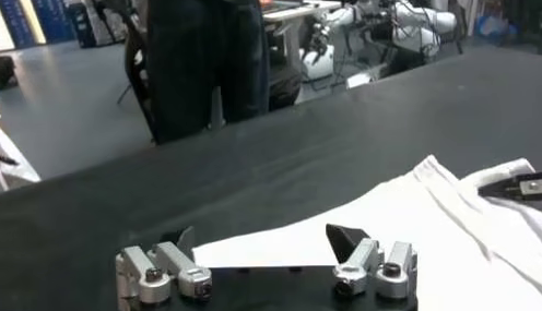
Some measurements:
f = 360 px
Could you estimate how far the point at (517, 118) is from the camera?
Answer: 0.53 m
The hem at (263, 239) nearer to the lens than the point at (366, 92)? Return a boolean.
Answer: true
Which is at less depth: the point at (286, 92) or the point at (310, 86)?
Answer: the point at (286, 92)
